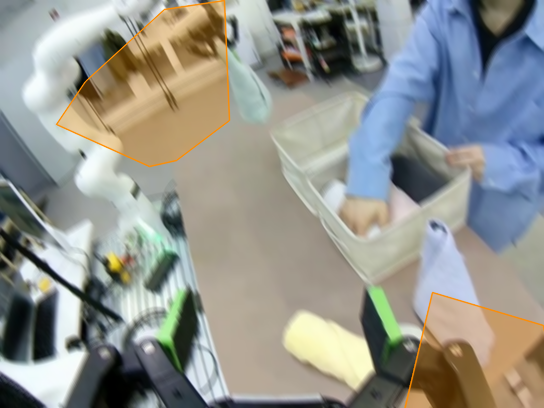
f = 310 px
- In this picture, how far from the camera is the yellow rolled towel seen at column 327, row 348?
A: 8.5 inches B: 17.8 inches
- B
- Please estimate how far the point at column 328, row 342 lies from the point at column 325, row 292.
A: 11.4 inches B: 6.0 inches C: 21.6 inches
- B
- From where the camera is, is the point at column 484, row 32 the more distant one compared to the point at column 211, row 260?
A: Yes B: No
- B
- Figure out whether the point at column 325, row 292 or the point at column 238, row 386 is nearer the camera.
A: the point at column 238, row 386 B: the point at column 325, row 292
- A
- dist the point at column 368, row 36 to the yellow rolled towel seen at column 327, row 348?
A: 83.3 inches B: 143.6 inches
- B
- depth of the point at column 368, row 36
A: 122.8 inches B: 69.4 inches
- A
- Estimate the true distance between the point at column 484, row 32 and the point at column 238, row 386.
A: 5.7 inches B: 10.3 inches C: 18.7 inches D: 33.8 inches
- D
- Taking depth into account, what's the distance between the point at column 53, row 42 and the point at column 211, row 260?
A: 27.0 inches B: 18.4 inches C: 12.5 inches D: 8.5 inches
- A
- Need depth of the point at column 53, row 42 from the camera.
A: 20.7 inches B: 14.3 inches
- A
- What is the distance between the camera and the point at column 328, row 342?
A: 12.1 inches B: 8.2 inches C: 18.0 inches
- C
